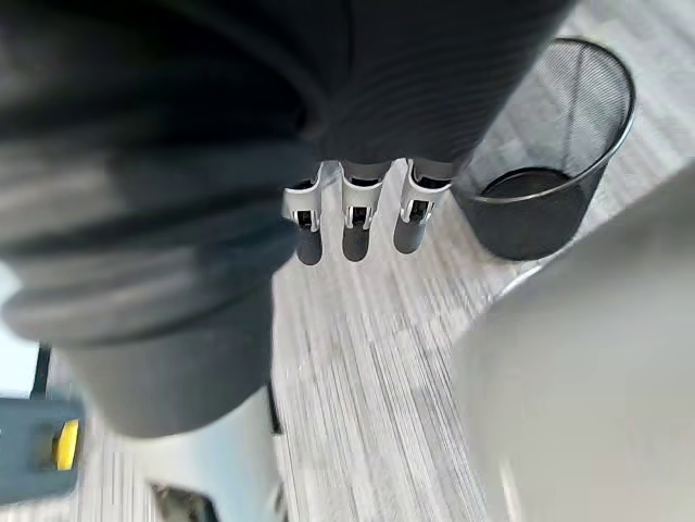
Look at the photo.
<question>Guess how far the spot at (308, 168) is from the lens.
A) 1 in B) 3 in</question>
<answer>B) 3 in</answer>
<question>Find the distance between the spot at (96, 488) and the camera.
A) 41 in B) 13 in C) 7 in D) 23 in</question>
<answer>A) 41 in</answer>
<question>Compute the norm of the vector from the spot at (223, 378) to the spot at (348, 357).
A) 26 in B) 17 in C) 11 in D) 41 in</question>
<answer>A) 26 in</answer>
